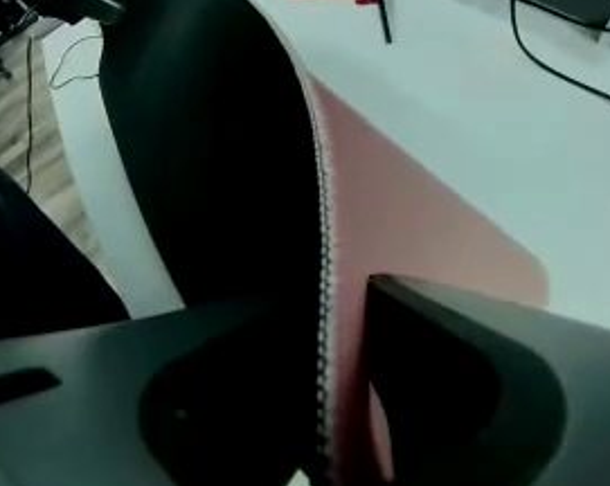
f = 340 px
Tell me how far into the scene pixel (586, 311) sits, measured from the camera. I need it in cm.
Close to 21.0 cm.
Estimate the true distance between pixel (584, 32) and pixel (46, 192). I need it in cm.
Approximately 199.0 cm.
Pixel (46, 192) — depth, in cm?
About 147.1 cm.
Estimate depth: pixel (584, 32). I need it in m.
Roughly 0.296 m from the viewpoint.
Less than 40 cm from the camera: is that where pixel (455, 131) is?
Yes.
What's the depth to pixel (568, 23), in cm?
Roughly 30.6 cm.
